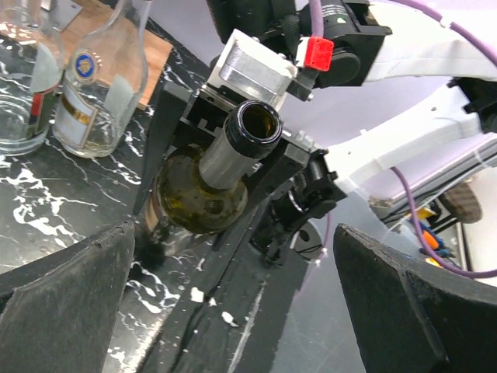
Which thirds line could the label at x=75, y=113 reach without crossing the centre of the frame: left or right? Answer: left
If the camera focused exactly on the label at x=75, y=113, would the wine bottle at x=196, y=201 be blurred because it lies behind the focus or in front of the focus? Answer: in front of the focus
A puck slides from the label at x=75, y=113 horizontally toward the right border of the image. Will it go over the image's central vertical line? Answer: yes
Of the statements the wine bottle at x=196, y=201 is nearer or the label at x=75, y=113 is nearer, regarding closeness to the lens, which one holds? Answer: the wine bottle is nearer
